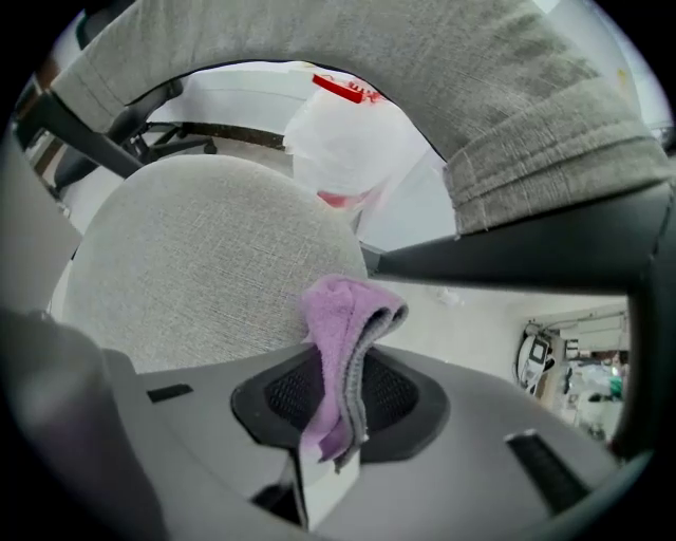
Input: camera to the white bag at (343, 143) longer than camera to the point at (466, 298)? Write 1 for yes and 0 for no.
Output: 0
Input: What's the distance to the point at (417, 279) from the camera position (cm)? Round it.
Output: about 13cm
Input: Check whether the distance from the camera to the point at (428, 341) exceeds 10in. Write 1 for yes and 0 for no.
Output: 1
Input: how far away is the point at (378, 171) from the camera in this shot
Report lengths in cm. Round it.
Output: about 36cm
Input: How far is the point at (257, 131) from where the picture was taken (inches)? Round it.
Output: about 26in
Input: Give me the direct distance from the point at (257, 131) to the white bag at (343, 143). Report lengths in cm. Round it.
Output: about 75cm
